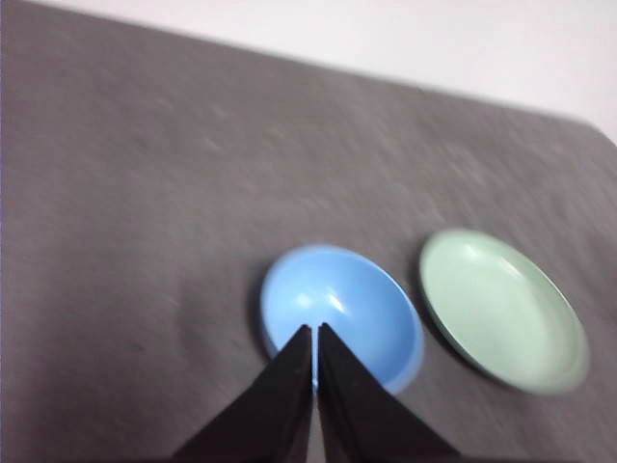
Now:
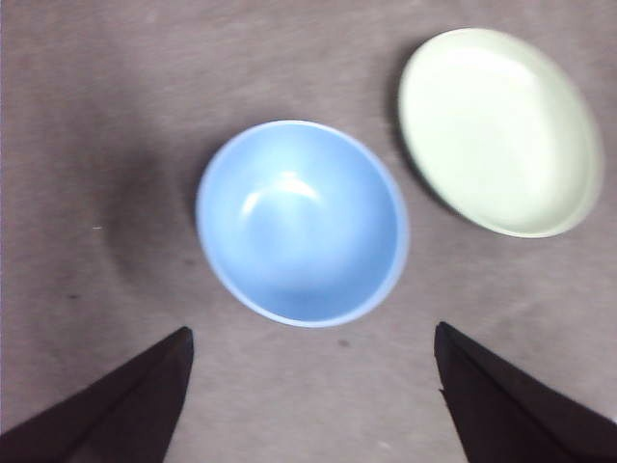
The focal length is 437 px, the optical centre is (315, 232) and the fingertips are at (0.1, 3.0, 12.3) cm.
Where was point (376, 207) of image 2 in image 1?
[398, 325]
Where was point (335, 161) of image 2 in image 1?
[369, 288]
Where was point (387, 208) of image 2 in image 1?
[407, 326]
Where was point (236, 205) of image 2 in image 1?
[290, 305]
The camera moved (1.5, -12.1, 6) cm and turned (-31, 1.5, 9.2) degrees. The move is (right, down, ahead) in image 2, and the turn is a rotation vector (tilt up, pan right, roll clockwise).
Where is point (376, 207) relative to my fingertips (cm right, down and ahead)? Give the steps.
Match in image 1: (398, 325)
Lens distortion: small
Without the rotation = (398, 325) rotated by (31, -1.5, -9.2) degrees = (384, 68)
Shift in y = 68 − 207 = -139 px
Pixels from centre = 68 − 232 = -164 px
Depth = (focal length × move down − pixels from centre × move ahead) ÷ shift = (437 × (-12.1) − (-164) × 6) ÷ (-139) = (-5287.7 − (-984)) ÷ (-139) = -4303.7 ÷ (-139) = 31.0 cm
Right of the camera = (x − centre x) × depth ÷ focal length = (376 − 315) × 31.0 ÷ 437 = 4.3 cm
Down from the camera = (y − centre y) × depth ÷ focal length = (207 − 232) × 31.0 ÷ 437 = -1.8 cm
From the fingertips = (right, down, depth) − fingertips = (4.3, -1.8, 31.0) − (0.1, 3.0, 12.3) = (4.2, -4.8, 18.7) cm
Would closing now pinch that exact spot? no
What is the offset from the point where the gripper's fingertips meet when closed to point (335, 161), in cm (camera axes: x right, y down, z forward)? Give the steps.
Match in image 1: (369, 288)
Lens distortion: small
Without the rotation = (369, 288) rotated by (31, -1.5, -9.2) degrees = (350, 32)
Shift in y = 32 − 161 = -129 px
Pixels from centre = 32 − 232 = -200 px
Depth = (focal length × move down − pixels from centre × move ahead) ÷ shift = (437 × (-12.1) − (-200) × 6) ÷ (-129) = (-5287.7 − (-1200)) ÷ (-129) = -4087.7 ÷ (-129) = 31.7 cm
Right of the camera = (x − centre x) × depth ÷ focal length = (335 − 315) × 31.7 ÷ 437 = 1.5 cm
Down from the camera = (y − centre y) × depth ÷ focal length = (161 − 232) × 31.7 ÷ 437 = -5.2 cm
From the fingertips = (right, down, depth) − fingertips = (1.5, -5.2, 31.7) − (0.1, 3.0, 12.3) = (1.4, -8.2, 19.4) cm
Would closing now pinch that exact spot? no
